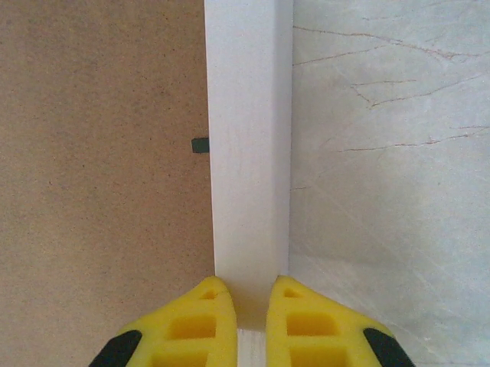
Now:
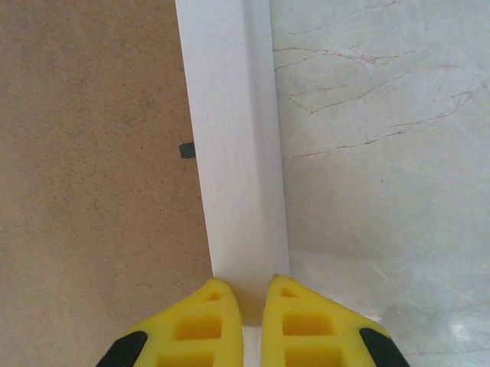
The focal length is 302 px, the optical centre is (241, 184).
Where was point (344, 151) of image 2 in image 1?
[402, 150]
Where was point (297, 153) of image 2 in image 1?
[351, 147]
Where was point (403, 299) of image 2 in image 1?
[442, 307]
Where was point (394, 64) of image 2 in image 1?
[472, 63]
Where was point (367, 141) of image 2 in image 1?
[430, 141]
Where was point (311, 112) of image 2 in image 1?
[373, 104]
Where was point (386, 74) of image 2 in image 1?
[461, 73]
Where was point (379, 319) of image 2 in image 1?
[413, 326]
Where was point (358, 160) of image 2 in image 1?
[417, 161]
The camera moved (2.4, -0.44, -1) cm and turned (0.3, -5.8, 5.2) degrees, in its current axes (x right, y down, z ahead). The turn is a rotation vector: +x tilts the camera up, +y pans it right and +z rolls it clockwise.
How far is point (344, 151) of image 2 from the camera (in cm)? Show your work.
In image 1: (402, 150)
Lens distortion: small
Corrected for the turn = (402, 150) rotated by (-0.3, 5.8, -5.2) degrees = (439, 133)
Disparity in x = 439 − 344 = 95 px
Pixels from centre = 439 − 241 = 198 px
Depth = (focal length × move right − pixels from centre × move ahead) / disparity = (302 × 2.4 − 198 × (-1)) / 95 = (724.8 − (-198)) / 95 = 922.8 / 95 = 9.7 cm
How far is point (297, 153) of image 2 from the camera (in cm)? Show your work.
In image 1: (351, 147)
Lens distortion: small
Corrected for the turn = (351, 147) rotated by (-0.3, 5.8, -5.2) degrees = (383, 135)
Disparity in x = 383 − 297 = 86 px
Pixels from centre = 383 − 241 = 142 px
Depth = (focal length × move right − pixels from centre × move ahead) / disparity = (302 × 2.4 − 142 × (-1)) / 86 = (724.8 − (-142)) / 86 = 866.8 / 86 = 10.1 cm
